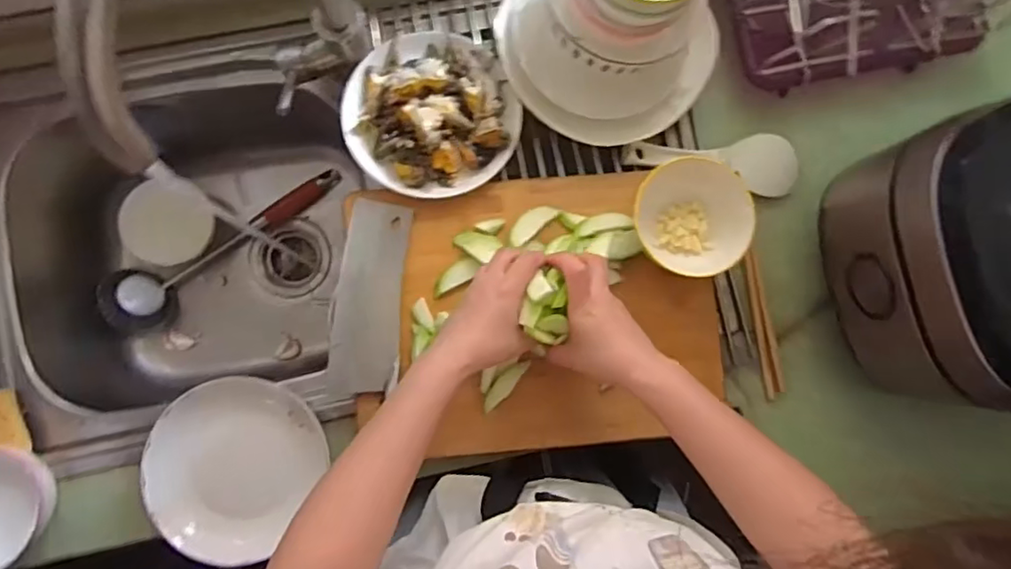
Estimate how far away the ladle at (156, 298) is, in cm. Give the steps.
Endpoints: (95, 298), (341, 180)
Real size ≈ 36.9 cm
Size in pixels = sqrt((341 - 95)^2 + (298 - 180)^2) = 273 px
Focal length ≈ 610 px
Depth = focal length * real size / size in pixels = 610 * 36.9 / 273 = 82.5 cm
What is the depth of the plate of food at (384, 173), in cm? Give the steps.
Endpoints: (340, 112), (523, 112)
Real size ≈ 18.3 cm
Size in pixels = 523 - 340 = 183 px
Depth = focal length * real size / size in pixels = 610 * 18.3 / 183 = 61.0 cm
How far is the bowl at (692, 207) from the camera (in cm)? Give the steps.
Endpoints: (632, 217), (756, 217)
Real size ≈ 12.2 cm
Size in pixels = 756 - 632 = 124 px
Depth = focal length * real size / size in pixels = 610 * 12.2 / 124 = 60.0 cm
